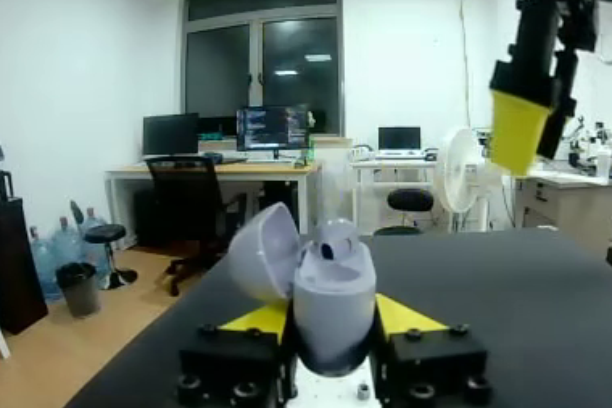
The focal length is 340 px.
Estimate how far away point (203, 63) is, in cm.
312.3
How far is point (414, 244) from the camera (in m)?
0.632
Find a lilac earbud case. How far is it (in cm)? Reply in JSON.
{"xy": [330, 287], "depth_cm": 9.3}
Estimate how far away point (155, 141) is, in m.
2.577
